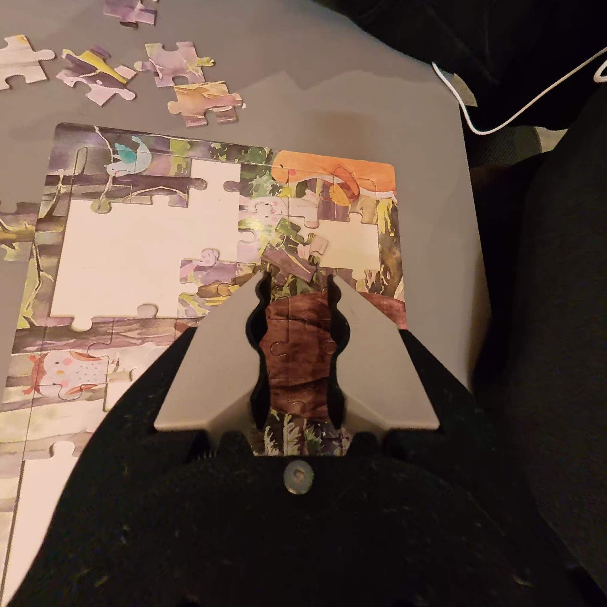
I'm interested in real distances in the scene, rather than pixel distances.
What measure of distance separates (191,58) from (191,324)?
0.183m

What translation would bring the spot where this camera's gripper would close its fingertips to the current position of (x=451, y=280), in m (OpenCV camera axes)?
(0.105, -0.002, 0.028)

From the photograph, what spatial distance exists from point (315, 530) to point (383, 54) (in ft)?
0.984

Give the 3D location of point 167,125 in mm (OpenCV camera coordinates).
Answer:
(-88, -115, 164)

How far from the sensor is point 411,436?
0.062 m

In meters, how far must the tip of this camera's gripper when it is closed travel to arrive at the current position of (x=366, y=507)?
0.119

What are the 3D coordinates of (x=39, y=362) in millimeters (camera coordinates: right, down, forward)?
(-134, 30, 129)

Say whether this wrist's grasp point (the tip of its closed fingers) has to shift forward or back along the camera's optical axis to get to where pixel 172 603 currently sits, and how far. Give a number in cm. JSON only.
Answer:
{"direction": "back", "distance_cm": 11.6}

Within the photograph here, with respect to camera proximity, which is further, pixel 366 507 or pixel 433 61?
pixel 433 61

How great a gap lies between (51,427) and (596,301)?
272 millimetres

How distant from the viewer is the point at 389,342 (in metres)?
0.090

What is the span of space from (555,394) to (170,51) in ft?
1.016

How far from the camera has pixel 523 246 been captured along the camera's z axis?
0.156 metres

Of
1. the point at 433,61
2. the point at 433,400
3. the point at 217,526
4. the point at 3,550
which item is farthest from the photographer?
the point at 433,61

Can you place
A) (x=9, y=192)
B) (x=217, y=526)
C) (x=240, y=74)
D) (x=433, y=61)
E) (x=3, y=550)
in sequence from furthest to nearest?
1. (x=433, y=61)
2. (x=240, y=74)
3. (x=9, y=192)
4. (x=3, y=550)
5. (x=217, y=526)

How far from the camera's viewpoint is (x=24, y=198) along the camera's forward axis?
141 millimetres

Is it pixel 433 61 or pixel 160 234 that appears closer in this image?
pixel 160 234

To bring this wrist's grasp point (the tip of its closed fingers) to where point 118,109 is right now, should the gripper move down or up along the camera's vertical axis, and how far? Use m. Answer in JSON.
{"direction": "up", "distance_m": 0.108}

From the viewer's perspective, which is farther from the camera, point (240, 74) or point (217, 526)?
point (240, 74)

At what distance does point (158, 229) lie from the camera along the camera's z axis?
151mm

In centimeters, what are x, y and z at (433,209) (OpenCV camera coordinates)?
(9.6, -7.0, 18.9)

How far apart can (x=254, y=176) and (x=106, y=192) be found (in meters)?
0.087

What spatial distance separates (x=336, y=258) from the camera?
16.8cm

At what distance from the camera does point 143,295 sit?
14.3cm

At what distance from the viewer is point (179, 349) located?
0.085 meters

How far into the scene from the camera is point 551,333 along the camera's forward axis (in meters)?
0.132

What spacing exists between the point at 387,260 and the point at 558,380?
4.23 inches
